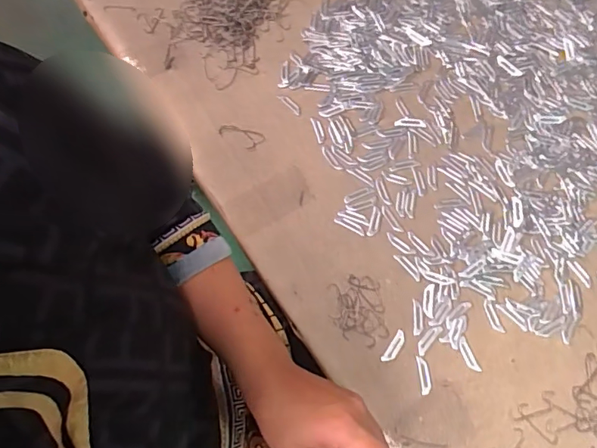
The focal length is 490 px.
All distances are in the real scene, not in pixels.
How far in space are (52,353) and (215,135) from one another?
1.255 ft

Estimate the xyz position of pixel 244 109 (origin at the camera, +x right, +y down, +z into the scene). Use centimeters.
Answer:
(-6.5, -13.6, 58.2)

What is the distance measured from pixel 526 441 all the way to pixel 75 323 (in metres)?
0.399

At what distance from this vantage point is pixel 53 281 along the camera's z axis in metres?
0.254

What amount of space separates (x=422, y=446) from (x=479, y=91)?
39.8 cm

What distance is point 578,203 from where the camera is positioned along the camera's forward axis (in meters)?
0.525

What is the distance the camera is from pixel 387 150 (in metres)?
0.558

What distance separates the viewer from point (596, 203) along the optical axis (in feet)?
1.724

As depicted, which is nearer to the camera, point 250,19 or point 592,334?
point 592,334

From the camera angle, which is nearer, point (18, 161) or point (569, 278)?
point (18, 161)

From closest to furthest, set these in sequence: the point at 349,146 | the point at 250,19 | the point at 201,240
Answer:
the point at 201,240
the point at 349,146
the point at 250,19

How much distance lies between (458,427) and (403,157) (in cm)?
28.3

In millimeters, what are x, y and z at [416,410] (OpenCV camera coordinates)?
(110, 173, 455)

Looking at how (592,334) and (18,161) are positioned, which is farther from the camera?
(592,334)

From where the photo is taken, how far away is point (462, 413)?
45.4 centimetres

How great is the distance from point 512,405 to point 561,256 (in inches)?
6.29

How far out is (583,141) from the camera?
0.554 metres

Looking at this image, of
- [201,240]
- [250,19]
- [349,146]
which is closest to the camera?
[201,240]

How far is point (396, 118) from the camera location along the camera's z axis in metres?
0.575

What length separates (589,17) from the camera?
2.029 ft

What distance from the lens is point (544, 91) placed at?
0.580m

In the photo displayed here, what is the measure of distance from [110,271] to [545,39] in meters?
0.583

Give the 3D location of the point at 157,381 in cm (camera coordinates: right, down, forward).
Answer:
(-8.8, 9.8, 30.5)
